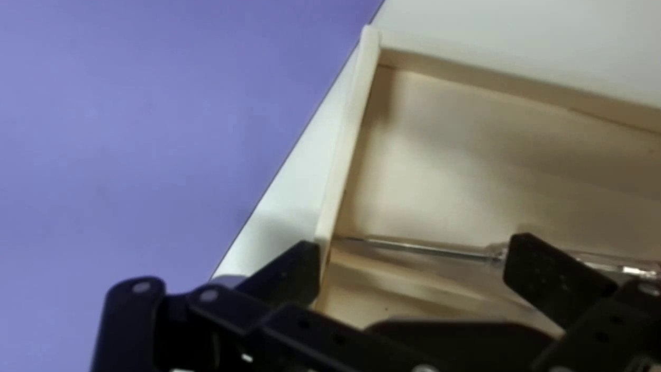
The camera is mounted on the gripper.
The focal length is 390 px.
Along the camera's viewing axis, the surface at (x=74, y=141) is seventeen centimetres out.
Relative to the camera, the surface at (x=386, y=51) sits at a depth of sixteen centimetres.
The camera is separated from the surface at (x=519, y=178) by sixteen centimetres.
